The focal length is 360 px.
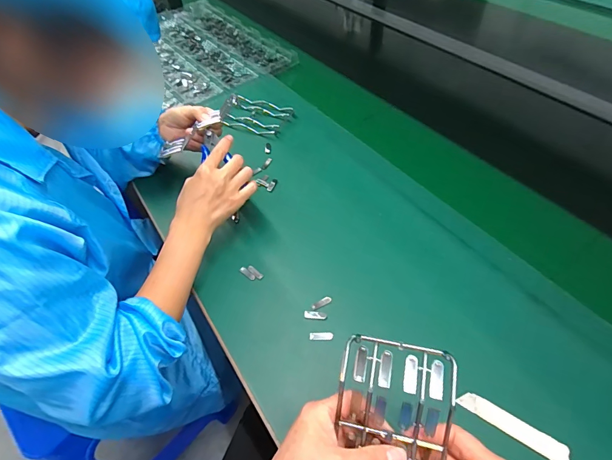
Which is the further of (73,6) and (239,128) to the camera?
(239,128)

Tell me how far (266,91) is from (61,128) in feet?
1.520

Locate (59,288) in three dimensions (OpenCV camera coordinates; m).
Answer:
(-0.243, 0.057, 0.353)

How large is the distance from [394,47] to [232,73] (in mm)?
1200

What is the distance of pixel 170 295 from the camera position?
0.453 metres

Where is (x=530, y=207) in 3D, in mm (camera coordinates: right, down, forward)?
(352, -36, 575)

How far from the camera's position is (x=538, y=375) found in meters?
0.467

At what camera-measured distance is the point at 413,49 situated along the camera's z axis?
1708 millimetres

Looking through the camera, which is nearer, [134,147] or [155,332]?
[155,332]

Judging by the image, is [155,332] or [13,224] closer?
[13,224]

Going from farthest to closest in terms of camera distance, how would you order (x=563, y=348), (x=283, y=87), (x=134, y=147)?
(x=283, y=87) → (x=134, y=147) → (x=563, y=348)

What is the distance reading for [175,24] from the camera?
1051 mm

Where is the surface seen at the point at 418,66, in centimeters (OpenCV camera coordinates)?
(54.0, -79.1, 174.6)

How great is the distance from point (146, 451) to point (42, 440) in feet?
1.733

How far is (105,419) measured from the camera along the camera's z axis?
39.1cm

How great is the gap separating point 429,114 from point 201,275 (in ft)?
5.561

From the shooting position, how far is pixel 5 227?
30.7 cm

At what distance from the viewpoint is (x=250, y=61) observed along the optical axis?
89.1 centimetres

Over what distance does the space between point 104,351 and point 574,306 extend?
21.53 inches

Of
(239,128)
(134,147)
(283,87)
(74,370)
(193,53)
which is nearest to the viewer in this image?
(74,370)

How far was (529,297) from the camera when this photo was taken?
1.579 ft

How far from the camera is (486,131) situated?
1.681 meters

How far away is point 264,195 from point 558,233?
18.02 inches
